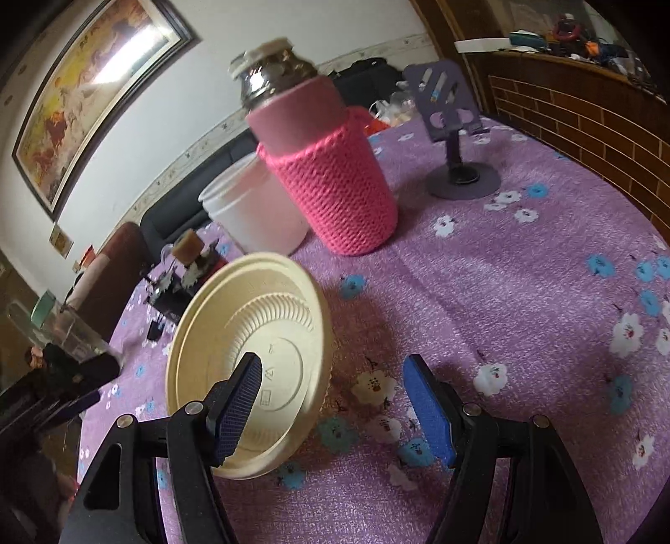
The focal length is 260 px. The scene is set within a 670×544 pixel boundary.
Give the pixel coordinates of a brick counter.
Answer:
(586, 126)

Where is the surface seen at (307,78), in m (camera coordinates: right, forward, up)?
(-0.014, 0.122, 0.134)

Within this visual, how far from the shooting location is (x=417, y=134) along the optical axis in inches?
12.94

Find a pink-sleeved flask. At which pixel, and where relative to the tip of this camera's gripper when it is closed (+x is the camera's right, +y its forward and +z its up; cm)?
[331, 176], offset (-0.1, 3.2, 11.2)

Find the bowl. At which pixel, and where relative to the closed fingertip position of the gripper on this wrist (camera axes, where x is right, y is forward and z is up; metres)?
[260,335], offset (-0.058, 0.072, -0.001)

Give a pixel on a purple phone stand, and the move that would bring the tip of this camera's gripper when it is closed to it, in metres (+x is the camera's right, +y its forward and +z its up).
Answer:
[457, 138], offset (0.123, 0.069, 0.184)

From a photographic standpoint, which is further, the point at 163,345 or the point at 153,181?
the point at 153,181

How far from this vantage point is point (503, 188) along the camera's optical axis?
0.604 ft

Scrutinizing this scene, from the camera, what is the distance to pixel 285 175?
0.558 ft

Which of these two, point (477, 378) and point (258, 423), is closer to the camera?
point (477, 378)

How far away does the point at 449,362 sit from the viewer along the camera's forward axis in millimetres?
130

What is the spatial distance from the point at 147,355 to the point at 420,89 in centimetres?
47.5

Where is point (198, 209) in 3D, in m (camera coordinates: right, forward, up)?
(-0.738, 1.256, 0.442)

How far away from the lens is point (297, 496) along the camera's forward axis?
0.12 metres

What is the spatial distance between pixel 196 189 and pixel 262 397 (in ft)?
4.56

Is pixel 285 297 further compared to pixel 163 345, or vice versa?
pixel 163 345

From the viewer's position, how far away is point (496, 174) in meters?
0.20

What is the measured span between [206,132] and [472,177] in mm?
1543

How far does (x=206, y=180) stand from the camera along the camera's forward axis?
1185 millimetres

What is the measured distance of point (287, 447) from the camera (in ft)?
0.32

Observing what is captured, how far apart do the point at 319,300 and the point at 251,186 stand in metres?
0.16
